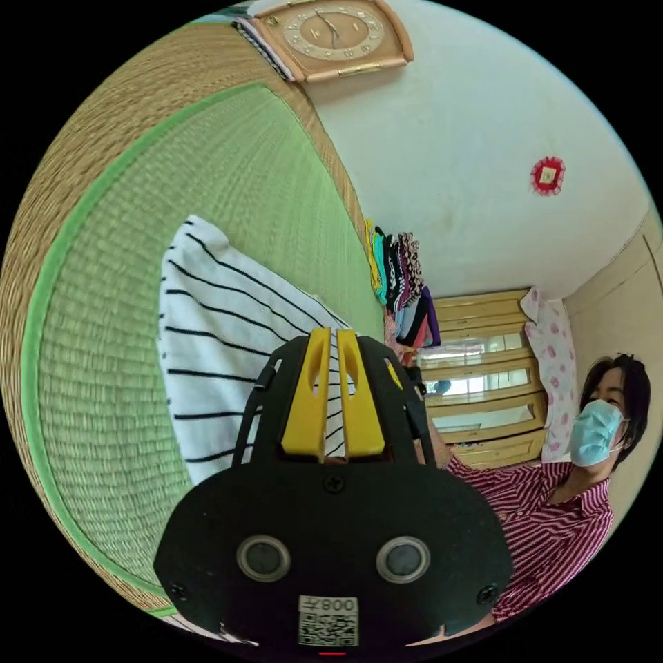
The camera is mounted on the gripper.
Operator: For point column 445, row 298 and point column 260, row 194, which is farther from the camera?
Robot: point column 445, row 298
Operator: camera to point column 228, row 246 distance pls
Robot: 14 centimeters
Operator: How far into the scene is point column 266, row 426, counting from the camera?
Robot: 7 centimeters
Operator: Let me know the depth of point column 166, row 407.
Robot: 9 centimeters
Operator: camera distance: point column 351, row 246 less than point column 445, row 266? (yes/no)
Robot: yes
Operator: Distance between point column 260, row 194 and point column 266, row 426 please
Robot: 25 centimeters
